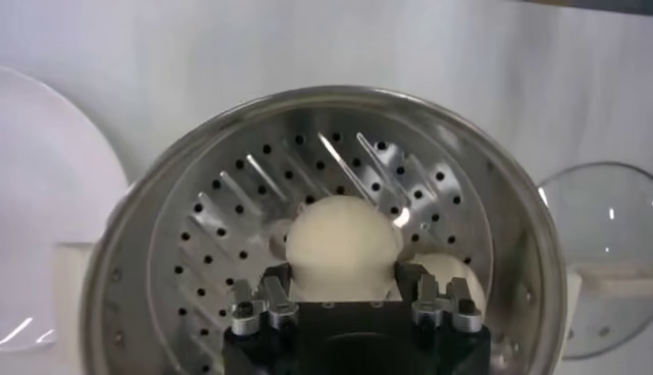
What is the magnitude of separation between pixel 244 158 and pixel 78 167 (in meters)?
0.240

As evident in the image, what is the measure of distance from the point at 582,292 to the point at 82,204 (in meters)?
0.615

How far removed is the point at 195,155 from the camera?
23.8cm

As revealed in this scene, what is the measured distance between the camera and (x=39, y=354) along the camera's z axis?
404mm

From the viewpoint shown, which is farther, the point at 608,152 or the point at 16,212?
the point at 608,152

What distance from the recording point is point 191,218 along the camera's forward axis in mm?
254

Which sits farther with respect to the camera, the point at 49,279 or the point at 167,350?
the point at 49,279

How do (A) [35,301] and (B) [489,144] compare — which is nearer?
(B) [489,144]

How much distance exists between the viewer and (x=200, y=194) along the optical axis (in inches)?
9.86

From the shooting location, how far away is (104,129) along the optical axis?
14.39 inches

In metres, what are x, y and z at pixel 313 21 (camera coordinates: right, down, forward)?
(-0.017, -0.191, 0.371)

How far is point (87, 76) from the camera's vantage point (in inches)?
13.95

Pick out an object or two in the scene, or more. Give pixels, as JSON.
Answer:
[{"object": "bun", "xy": [342, 245]}]

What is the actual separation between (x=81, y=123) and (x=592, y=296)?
627 millimetres

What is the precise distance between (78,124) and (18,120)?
6.3 cm

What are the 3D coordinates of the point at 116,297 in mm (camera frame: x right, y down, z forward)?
(-139, 68, 218)

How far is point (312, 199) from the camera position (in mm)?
260

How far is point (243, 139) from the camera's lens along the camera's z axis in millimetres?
245
